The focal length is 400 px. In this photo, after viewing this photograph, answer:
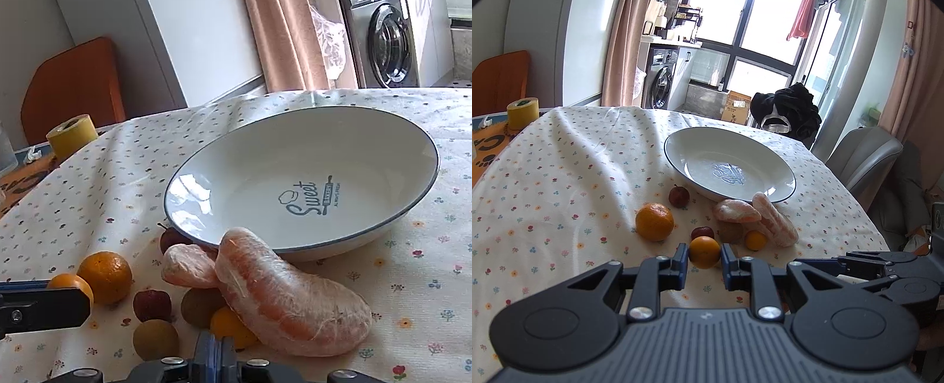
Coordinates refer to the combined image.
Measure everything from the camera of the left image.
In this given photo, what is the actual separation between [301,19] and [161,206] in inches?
43.78

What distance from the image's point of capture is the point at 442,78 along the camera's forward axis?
2.276 m

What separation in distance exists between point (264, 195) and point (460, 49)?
2699mm

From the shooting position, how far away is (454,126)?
0.363m

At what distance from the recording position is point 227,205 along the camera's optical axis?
0.333m

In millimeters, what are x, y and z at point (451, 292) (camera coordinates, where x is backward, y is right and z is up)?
(-202, 123, -54)

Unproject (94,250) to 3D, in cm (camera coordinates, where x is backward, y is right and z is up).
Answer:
(-32.5, -12.0, -4.8)

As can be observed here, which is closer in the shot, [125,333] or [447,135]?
[125,333]

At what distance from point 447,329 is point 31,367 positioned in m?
0.267

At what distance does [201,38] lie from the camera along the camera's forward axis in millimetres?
1120

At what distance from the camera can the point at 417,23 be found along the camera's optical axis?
1938 mm

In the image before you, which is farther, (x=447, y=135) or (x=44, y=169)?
(x=44, y=169)

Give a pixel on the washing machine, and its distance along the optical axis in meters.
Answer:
(384, 35), 1.719 meters

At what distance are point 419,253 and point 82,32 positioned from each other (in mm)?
1363

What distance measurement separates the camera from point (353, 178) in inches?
12.50

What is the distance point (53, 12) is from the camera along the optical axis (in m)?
1.284

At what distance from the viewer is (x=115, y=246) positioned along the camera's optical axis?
0.334m

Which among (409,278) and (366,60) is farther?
(366,60)
